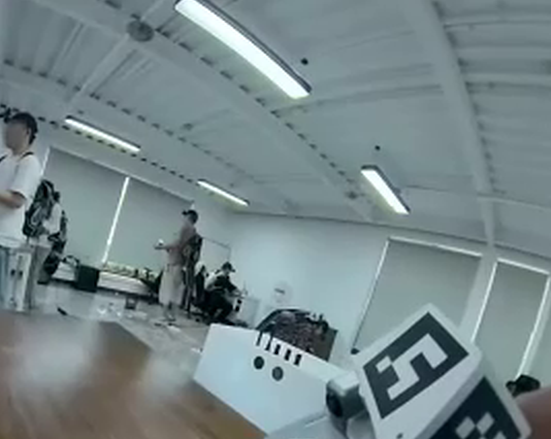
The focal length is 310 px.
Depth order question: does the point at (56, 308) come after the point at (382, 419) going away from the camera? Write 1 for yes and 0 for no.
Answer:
1
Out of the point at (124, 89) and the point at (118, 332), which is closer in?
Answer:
The point at (118, 332).
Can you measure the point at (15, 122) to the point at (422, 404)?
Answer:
Approximately 2.39 metres.
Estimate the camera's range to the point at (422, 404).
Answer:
Approximately 0.12 metres.
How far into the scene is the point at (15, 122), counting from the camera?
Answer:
Approximately 1.64 metres.
